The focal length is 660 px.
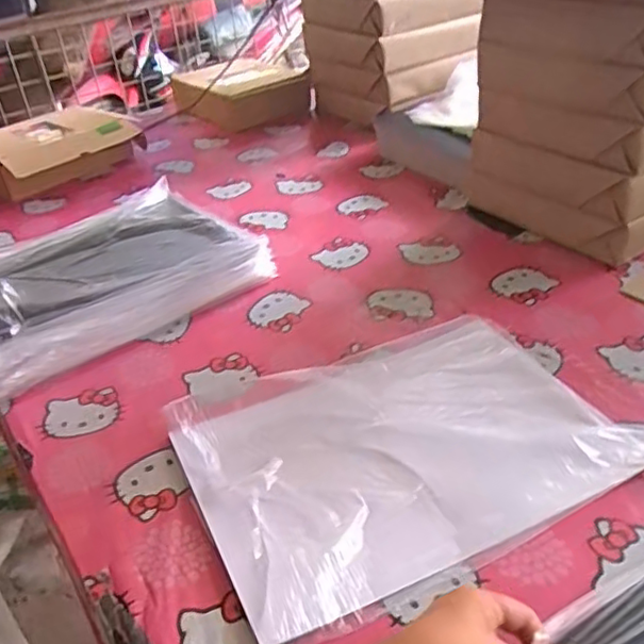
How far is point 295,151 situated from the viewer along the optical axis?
49.88 inches

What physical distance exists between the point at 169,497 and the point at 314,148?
0.850m

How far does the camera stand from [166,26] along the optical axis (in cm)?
166.7

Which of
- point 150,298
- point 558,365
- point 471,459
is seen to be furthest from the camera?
point 150,298

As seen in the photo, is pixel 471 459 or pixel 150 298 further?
pixel 150 298

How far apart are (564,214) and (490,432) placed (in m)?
0.388

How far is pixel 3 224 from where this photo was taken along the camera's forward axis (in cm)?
110.2

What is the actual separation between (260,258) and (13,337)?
0.324 metres

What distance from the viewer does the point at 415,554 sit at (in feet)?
1.755

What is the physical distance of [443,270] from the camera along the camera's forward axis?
0.892 metres

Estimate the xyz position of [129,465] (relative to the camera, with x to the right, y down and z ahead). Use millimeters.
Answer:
(-187, 139, 629)

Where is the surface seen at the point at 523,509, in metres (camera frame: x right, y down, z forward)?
(0.167, 0.156, 0.552)

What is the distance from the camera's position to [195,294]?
2.734 ft

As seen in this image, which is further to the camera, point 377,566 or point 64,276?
point 64,276

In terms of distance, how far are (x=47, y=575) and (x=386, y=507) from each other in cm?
125.7

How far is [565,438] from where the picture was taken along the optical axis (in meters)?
0.589

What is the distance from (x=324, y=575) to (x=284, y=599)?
37 millimetres

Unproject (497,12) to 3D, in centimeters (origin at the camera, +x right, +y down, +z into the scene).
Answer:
(22.4, -39.5, 85.2)

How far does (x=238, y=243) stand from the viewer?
0.892 metres

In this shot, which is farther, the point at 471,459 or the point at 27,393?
the point at 27,393

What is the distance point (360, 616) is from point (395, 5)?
1016 millimetres

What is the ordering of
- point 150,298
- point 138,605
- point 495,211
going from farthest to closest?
point 495,211 → point 150,298 → point 138,605

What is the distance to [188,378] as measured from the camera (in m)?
0.731
